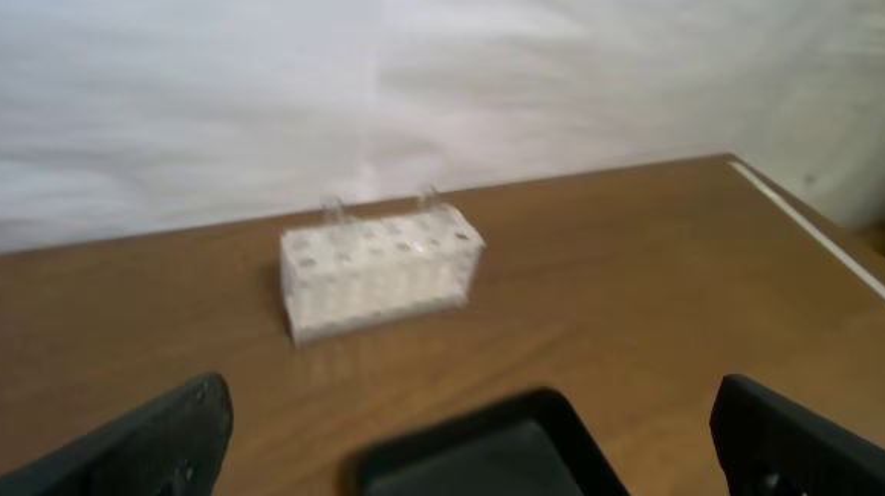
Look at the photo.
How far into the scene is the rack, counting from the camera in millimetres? 453
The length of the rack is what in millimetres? 190
